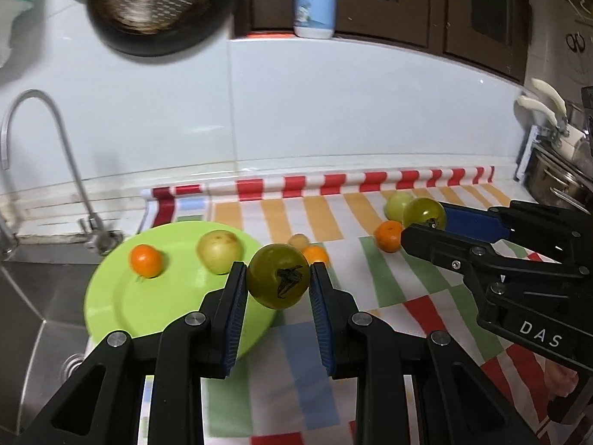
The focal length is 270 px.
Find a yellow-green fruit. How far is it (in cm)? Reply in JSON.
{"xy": [219, 249], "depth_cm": 26.9}
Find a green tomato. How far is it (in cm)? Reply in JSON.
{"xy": [278, 276], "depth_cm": 10.6}
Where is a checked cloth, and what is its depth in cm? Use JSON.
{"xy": [303, 383], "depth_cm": 19.0}
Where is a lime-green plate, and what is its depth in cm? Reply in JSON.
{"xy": [117, 297], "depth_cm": 24.4}
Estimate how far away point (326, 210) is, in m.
0.40
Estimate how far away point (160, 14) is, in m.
0.23
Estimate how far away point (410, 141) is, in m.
0.43
